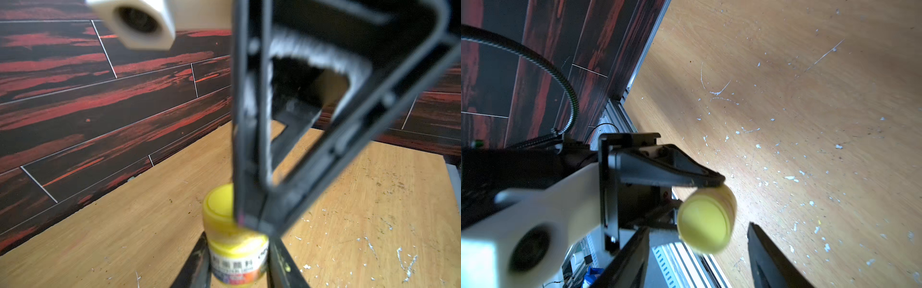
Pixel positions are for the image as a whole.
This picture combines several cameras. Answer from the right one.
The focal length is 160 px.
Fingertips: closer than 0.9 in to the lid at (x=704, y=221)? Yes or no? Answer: yes
